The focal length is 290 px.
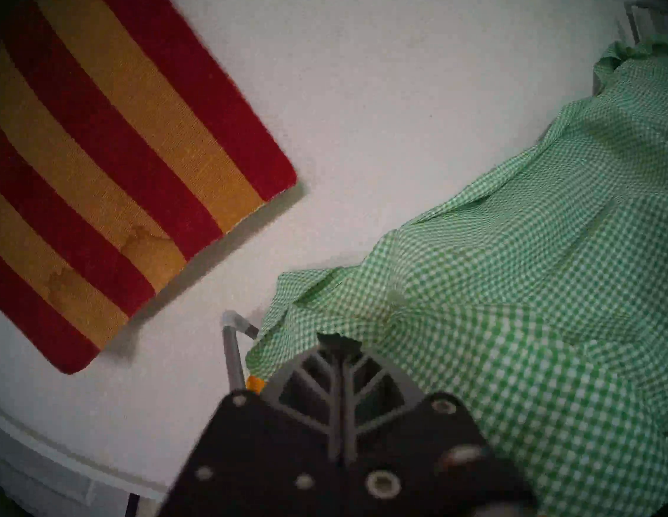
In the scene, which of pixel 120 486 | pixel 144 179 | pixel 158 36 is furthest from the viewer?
pixel 120 486

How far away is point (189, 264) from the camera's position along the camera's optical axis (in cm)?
31.1

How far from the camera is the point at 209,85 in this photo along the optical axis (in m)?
0.238

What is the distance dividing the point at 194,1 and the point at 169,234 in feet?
0.709

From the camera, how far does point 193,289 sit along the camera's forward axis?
1.060 ft

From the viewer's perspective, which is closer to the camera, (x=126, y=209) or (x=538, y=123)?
(x=126, y=209)

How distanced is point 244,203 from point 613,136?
40.4 centimetres

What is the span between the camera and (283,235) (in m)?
0.331

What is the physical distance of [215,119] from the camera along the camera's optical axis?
9.92 inches

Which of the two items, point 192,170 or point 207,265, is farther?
point 207,265

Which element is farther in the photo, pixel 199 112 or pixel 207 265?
pixel 207 265

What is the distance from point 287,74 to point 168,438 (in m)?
0.534

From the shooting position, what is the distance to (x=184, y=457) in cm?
43.7

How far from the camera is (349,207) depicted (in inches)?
13.48

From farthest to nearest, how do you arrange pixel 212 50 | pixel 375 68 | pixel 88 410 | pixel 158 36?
pixel 88 410
pixel 375 68
pixel 212 50
pixel 158 36

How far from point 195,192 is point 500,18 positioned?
415 millimetres

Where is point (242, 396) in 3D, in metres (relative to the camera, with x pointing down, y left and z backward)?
(0.040, 0.027, -0.080)

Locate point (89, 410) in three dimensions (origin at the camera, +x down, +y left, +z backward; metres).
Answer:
(0.215, 0.352, -0.339)

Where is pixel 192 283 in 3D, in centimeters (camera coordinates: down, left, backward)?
(2.8, 16.1, -32.0)

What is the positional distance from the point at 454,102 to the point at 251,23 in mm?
239

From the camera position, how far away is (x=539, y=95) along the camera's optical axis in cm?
35.9

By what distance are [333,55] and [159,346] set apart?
1.264ft

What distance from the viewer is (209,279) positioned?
0.324 m
